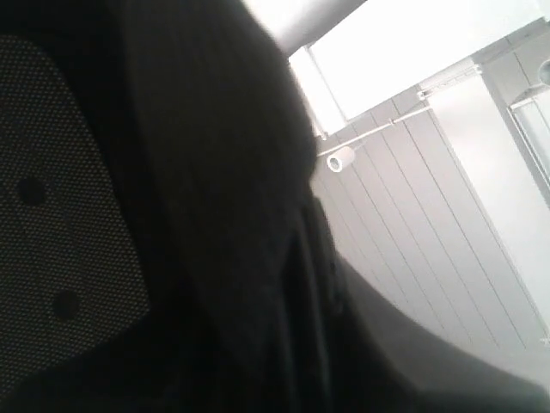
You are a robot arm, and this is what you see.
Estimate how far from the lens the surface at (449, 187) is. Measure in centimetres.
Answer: 358.6 centimetres
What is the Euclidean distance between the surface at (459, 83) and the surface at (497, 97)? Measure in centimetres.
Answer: 22.6 centimetres
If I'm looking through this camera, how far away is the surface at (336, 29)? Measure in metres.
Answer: 2.769 metres
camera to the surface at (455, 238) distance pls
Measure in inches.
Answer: 153.0 inches
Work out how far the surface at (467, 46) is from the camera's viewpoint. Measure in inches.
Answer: 87.8 inches
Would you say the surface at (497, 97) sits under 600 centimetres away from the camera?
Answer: yes
